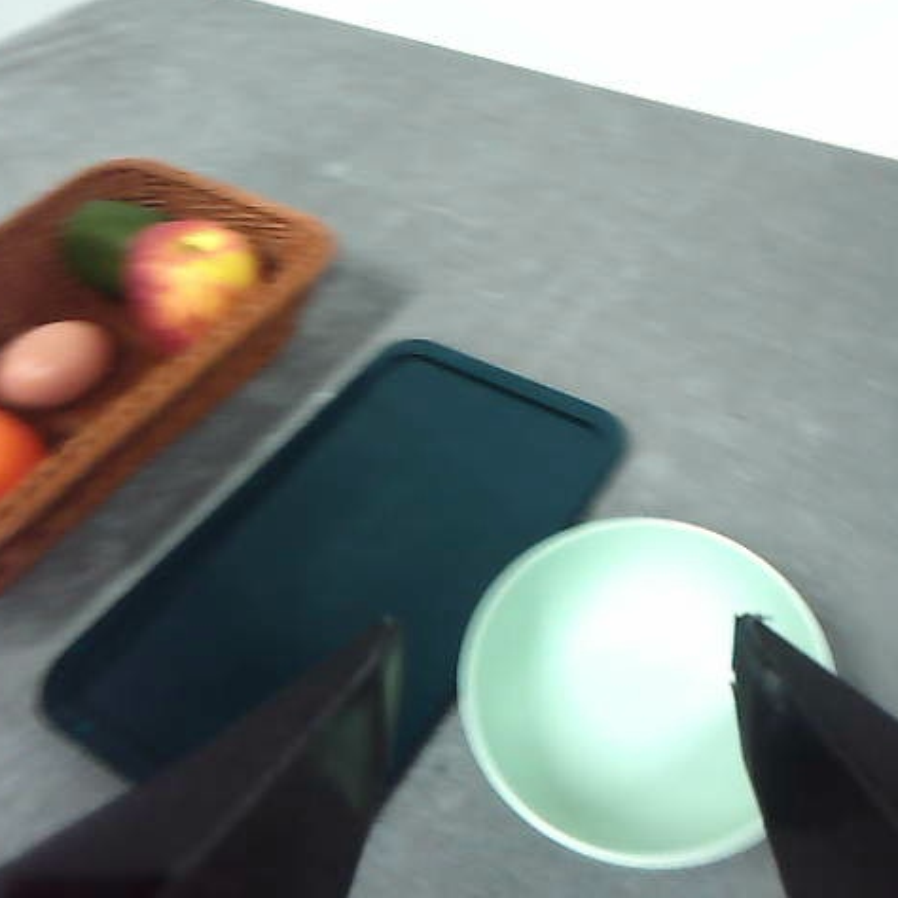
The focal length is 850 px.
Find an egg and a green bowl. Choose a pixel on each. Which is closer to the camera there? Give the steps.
Egg: at (53, 362), depth ≈ 45.3 cm
Green bowl: at (593, 671), depth ≈ 38.3 cm
Depths: 38.3 < 45.3
Closer to the camera: green bowl
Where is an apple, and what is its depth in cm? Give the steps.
Position in the image: (190, 268)
Edge pixels: (133, 313), (233, 231)
Span in pixels = √((233 - 133)² + (313 - 231)²) = 129 px
Real span ≈ 6.9 cm
Depth = focal length × real span / span in pixels = 850 × 6.9 / 129 = 45.5 cm
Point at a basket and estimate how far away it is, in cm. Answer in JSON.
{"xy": [12, 283], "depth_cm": 50.4}
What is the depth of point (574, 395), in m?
0.490
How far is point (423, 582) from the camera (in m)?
0.406
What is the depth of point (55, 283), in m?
0.523
